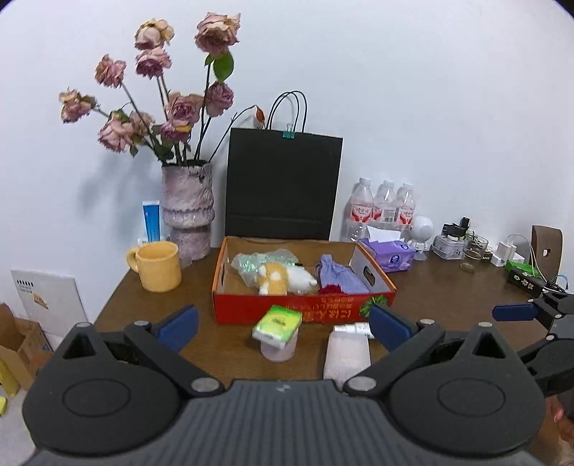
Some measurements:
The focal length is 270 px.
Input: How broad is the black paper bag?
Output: About 0.254 m.
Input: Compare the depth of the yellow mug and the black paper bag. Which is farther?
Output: The black paper bag.
